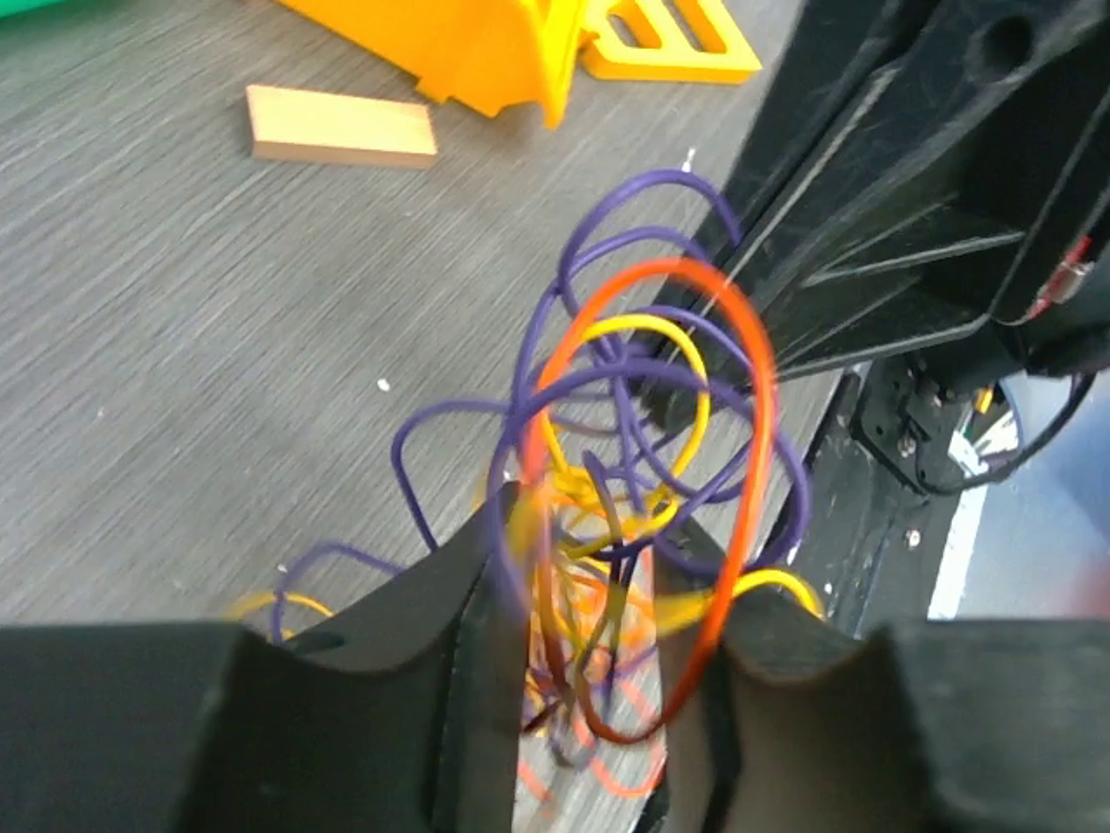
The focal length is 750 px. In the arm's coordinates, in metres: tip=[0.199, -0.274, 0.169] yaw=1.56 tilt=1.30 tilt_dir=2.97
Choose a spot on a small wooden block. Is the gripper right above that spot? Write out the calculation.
Small wooden block: at (312, 126)
Going straight down, the gripper lands at: (384, 609)
Gap right in the picture ≈ -0.055 m
Gap up in the picture ≈ 0.187 m
Picture right, in the arm's axes = (cos(yaw), sin(yaw)) = (cos(1.56), sin(1.56)) = (0.011, 1.000)
Picture up, in the arm's axes = (-sin(yaw), cos(yaw)) = (-1.000, 0.011)
Move = gap right × picture right + gap up × picture up = -0.055 × (0.011, 1.000) + 0.187 × (-1.000, 0.011) = (-0.188, -0.053) m
Target = tip + move = (0.199, -0.274) + (-0.188, -0.053) = (0.011, -0.327) m
Length of the move = √((-0.188)² + (-0.053)²) = 0.195 m
Lined up (within 0.02 m)? 0.195 ≥ 0.02, so no
